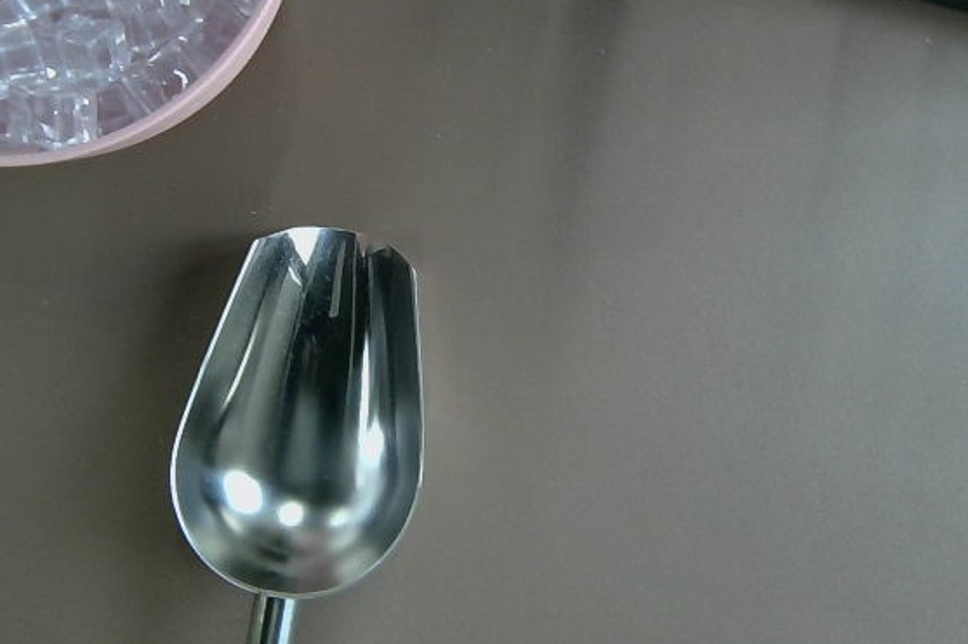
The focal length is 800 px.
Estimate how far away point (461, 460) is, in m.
0.355
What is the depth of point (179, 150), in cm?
35.8
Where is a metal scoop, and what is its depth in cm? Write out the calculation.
Pixel: (298, 452)
Opposite edges: (297, 229), (297, 599)
Size in pixels = 599 − 229 = 370 px
Actual size ≈ 14.7 cm
Depth = focal length × actual size ÷ size in pixels = 800 × 14.7 ÷ 370 = 31.8 cm
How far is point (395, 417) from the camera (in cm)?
32.7
